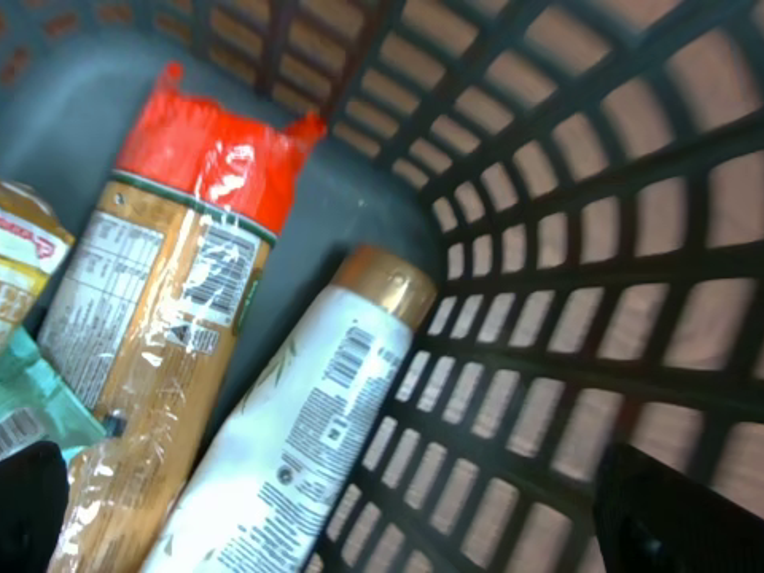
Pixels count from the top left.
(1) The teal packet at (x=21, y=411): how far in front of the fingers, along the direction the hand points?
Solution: About 3.7 inches.
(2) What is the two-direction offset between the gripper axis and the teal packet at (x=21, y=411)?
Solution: 4.8 inches left, 2.5 inches down.
